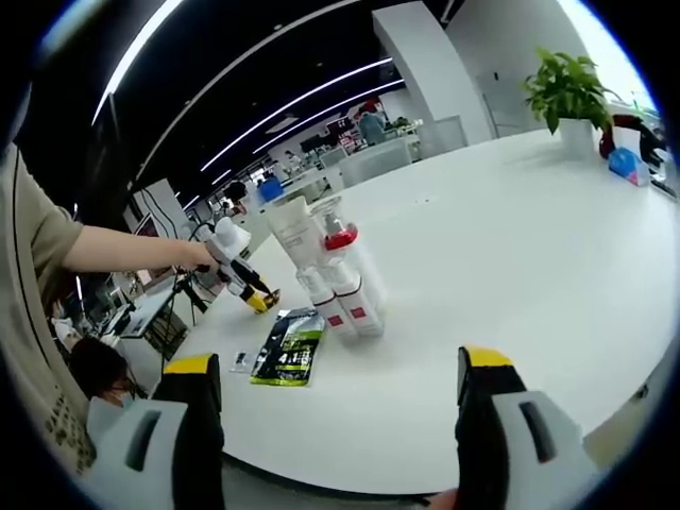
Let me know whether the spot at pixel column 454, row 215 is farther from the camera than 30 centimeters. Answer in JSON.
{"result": true}

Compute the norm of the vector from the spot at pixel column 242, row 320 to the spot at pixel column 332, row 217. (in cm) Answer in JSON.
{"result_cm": 36.0}

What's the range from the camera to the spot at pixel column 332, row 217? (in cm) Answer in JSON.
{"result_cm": 25.1}

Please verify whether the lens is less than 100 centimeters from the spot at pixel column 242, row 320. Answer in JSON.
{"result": true}

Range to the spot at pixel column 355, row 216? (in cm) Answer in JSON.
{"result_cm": 71.4}

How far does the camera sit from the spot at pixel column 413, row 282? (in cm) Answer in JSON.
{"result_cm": 32.5}

